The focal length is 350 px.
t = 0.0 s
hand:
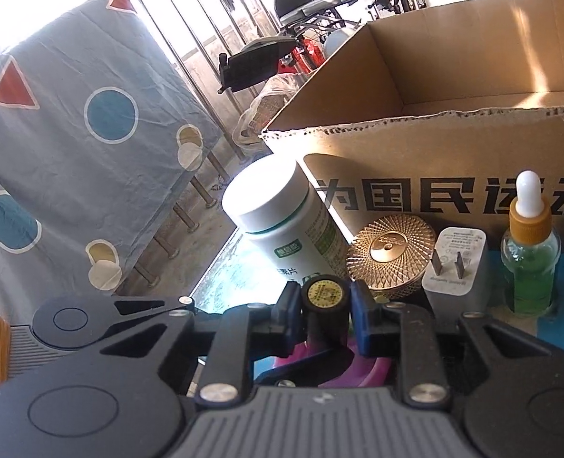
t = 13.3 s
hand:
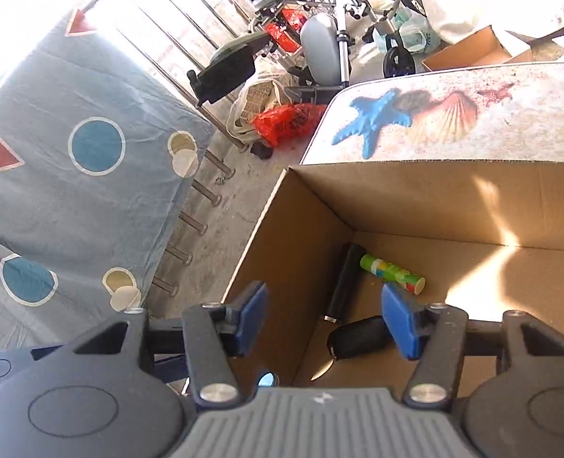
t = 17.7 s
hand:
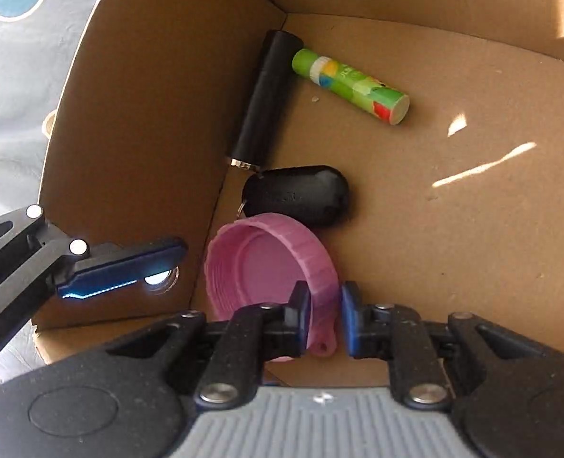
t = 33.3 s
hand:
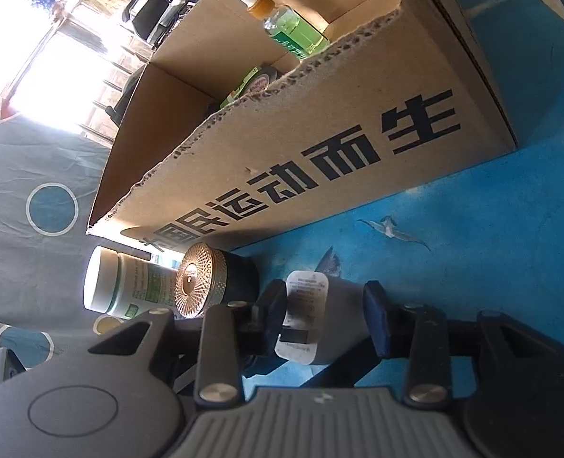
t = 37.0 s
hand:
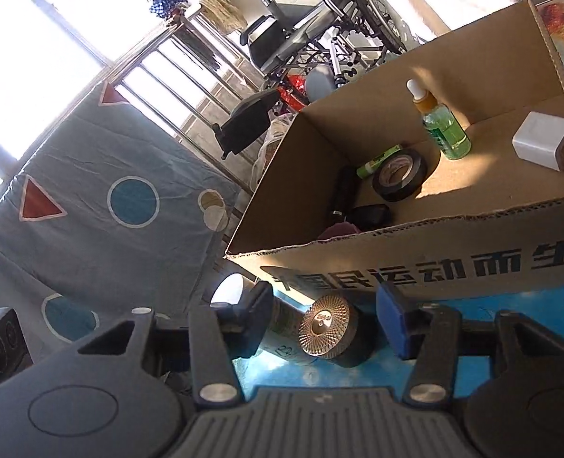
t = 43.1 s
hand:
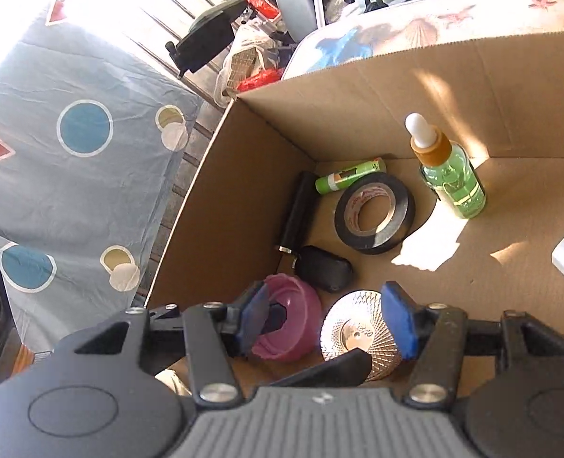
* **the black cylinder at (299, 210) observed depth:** 333 millimeters.
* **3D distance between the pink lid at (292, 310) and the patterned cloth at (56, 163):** 1190 millimeters.
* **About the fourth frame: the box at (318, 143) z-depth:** 153 millimeters.
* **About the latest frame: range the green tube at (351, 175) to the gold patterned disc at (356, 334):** 149 millimeters.
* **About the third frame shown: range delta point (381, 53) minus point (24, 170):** -787 millimeters.
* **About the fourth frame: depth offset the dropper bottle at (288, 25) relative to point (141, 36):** -1069 millimeters.
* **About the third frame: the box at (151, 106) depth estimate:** 161 millimeters.
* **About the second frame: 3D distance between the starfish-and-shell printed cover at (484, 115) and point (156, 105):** 1293 millimeters.
